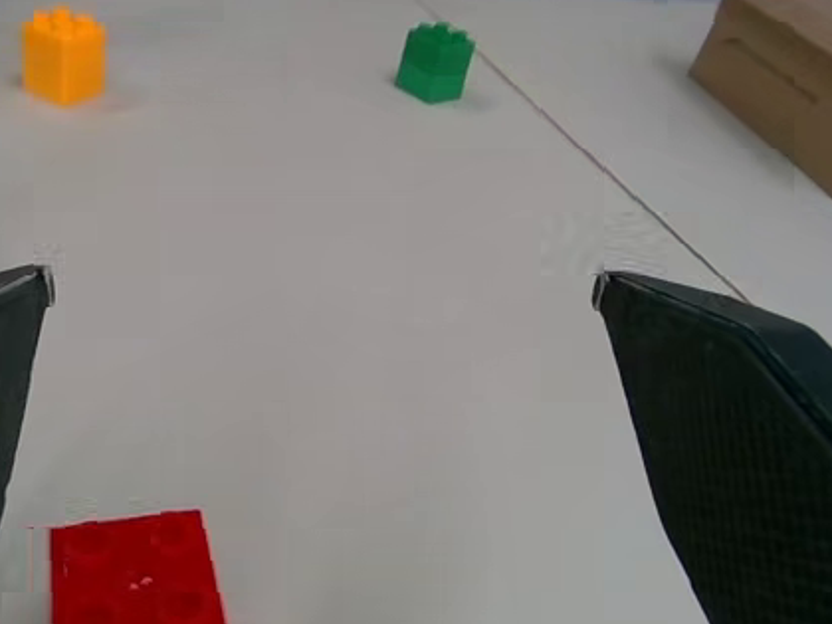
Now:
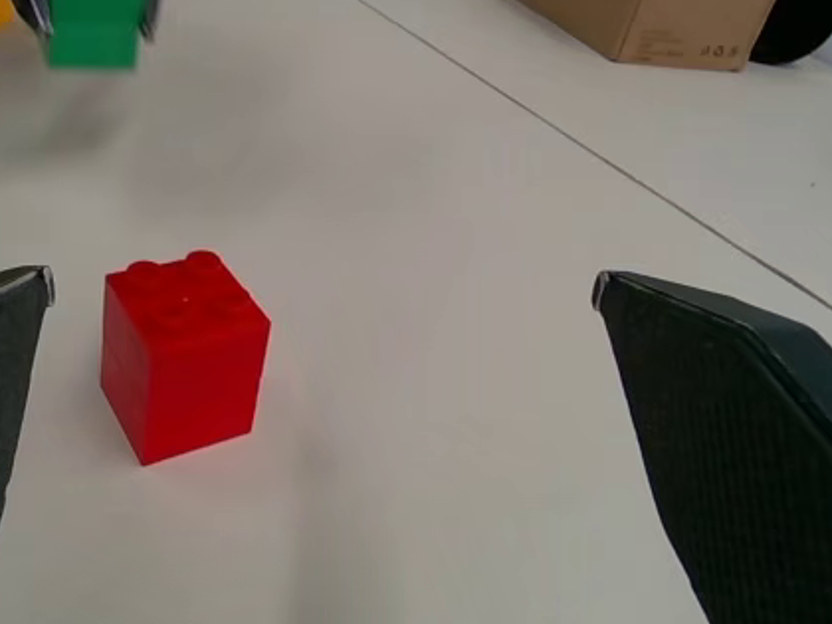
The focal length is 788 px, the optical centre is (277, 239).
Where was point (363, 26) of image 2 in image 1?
[523, 131]
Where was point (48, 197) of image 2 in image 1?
[91, 335]
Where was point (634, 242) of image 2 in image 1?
hidden
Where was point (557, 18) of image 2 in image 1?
[768, 134]
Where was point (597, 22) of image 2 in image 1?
[819, 147]
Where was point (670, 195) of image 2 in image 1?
out of view
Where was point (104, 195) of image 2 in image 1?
[154, 338]
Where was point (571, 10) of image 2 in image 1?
[787, 127]
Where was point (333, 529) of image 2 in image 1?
out of view
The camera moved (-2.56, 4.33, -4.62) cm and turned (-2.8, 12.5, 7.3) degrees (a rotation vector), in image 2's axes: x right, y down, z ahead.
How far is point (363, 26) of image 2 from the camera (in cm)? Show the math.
In image 1: (523, 131)
Lens distortion: small
With the camera's turn undone = (523, 131) rotated by (2.8, -12.5, -7.3) degrees = (328, 78)
Shift in y = 78 - 26 = 52 px
Pixels from centre = 78 - 239 = -161 px
Depth = (focal length * move down - pixels from centre * move ahead) / shift = (788 * 4.33 - (-161) * (-4.62)) / 52 = (3412.04 - 743.82) / 52 = 2668.22 / 52 = 51.3 cm
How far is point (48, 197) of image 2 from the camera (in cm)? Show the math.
In image 1: (91, 335)
Lens distortion: small
With the camera's turn undone = (91, 335) rotated by (2.8, -12.5, -7.3) degrees = (-89, 338)
Shift in y = 338 - 197 = 141 px
Pixels from centre = 338 - 239 = 99 px
Depth = (focal length * move down - pixels from centre * move ahead) / shift = (788 * 4.33 - 99 * (-4.62)) / 141 = (3412.04 - (-457.38)) / 141 = 3869.42 / 141 = 27.4 cm
